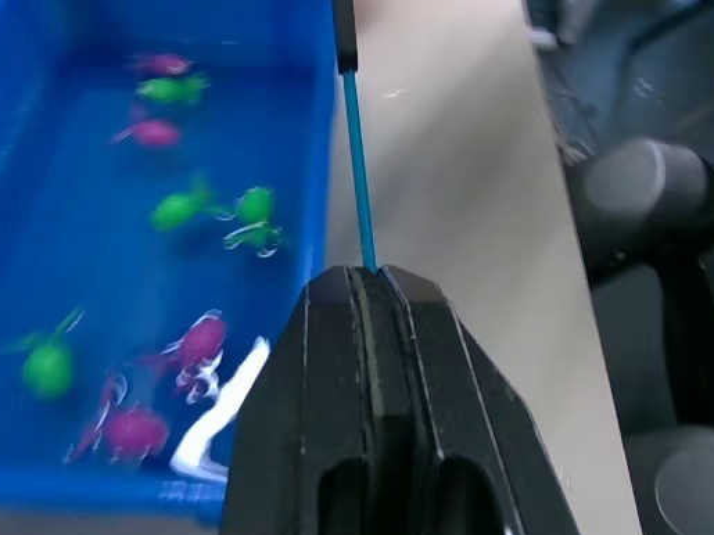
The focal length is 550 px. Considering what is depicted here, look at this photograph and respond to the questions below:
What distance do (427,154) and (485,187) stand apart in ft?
0.144

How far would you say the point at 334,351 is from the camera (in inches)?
2.60

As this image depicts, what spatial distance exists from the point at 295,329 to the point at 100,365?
0.658 feet

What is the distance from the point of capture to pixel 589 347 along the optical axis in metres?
0.290

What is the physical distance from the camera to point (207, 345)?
23.5 centimetres

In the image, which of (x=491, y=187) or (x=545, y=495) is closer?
(x=545, y=495)

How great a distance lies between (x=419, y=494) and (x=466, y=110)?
0.361 metres

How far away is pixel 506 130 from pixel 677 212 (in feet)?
0.521

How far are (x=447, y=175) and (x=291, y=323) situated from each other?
0.970 feet

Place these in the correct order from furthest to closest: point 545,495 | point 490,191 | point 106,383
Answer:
point 490,191
point 106,383
point 545,495

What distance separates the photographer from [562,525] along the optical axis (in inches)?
2.17

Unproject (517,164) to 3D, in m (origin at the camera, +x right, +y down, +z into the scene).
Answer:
(0.108, -0.070, 0.366)

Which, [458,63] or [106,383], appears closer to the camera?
[106,383]

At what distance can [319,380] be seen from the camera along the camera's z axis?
6.3 centimetres

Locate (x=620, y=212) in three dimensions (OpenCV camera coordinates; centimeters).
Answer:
(20.3, -4.2, 42.0)

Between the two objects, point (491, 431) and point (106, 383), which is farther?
point (106, 383)

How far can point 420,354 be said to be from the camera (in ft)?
0.217

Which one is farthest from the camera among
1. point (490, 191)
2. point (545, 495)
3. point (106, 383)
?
point (490, 191)

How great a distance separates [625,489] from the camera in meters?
0.250

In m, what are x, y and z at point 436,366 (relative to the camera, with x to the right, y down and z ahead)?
(0.009, 0.012, 0.065)

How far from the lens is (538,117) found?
1.298ft

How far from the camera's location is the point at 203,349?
0.234m
